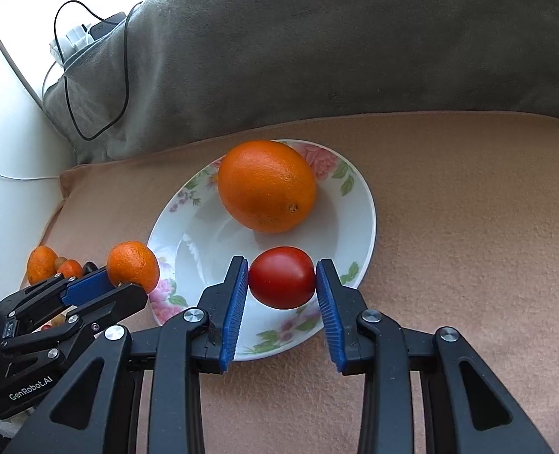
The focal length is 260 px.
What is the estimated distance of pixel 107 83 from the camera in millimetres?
239

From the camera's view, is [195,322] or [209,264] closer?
[195,322]

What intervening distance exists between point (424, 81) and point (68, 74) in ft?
1.358

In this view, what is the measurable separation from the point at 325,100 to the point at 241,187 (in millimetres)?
125

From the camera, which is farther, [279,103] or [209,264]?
[279,103]

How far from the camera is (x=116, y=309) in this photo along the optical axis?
0.408 feet

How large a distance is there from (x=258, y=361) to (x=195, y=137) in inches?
9.82

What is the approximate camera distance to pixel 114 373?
0.172 ft

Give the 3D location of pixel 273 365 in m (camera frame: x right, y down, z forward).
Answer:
(-0.003, 0.088, 0.151)

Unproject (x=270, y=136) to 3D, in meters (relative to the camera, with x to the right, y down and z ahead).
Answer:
(-0.009, -0.092, 0.258)

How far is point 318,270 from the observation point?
11.9cm

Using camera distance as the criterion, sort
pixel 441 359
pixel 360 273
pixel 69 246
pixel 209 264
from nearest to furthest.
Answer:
pixel 441 359 → pixel 360 273 → pixel 209 264 → pixel 69 246

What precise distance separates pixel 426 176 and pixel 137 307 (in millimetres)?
218

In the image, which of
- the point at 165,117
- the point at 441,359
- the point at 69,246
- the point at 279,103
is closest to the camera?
the point at 441,359

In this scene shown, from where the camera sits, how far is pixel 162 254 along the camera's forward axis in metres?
0.206

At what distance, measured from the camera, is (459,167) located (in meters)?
0.169

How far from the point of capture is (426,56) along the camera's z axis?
153 millimetres

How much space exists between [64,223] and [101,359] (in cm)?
48.0

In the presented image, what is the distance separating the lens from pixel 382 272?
159 mm

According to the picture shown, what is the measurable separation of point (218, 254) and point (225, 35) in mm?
182

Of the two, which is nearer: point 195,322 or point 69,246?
point 195,322

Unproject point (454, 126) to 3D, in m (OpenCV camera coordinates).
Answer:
(0.155, -0.084, 0.184)

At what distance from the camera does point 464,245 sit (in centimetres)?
14.5
